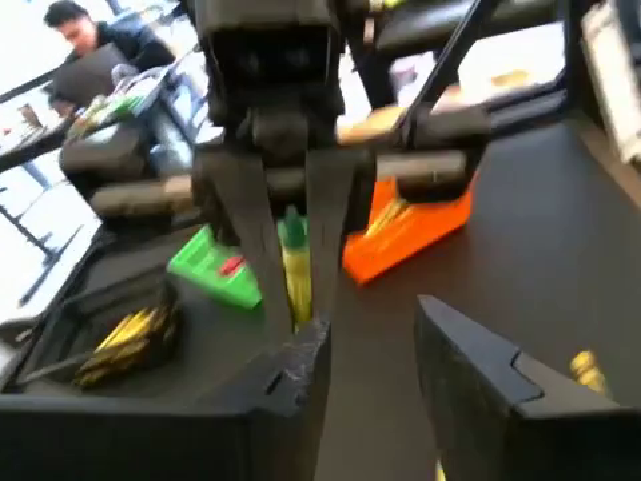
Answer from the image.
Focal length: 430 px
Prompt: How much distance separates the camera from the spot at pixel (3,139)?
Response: 2159 mm from the camera.

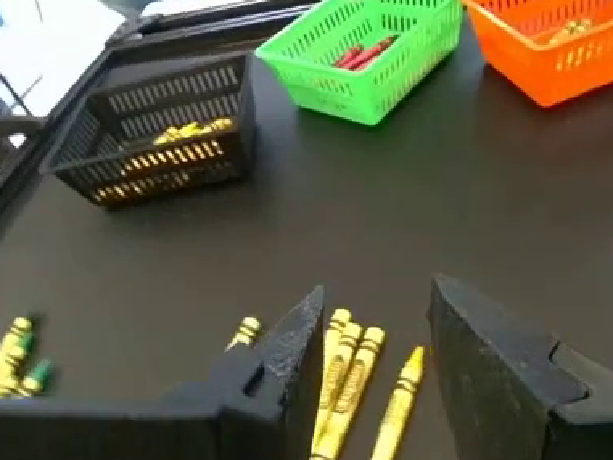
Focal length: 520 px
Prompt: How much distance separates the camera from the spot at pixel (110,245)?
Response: 387 mm from the camera.

